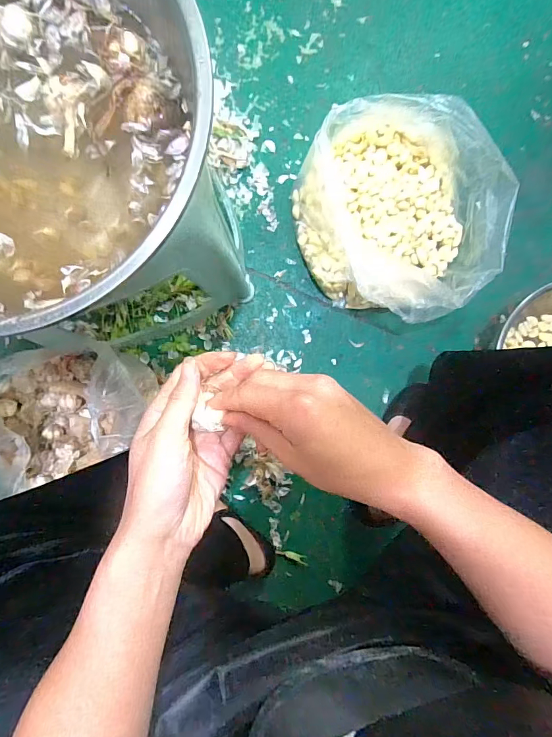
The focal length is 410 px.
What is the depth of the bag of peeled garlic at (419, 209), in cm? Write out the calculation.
Opposite edges: (405, 94), (405, 322)
Real size: about 34.4 cm
Size in pixels = 322 - 94 = 228 px
Distance from the camera = focal length * real size / size in pixels = 410 * 34.4 / 228 = 61.9 cm
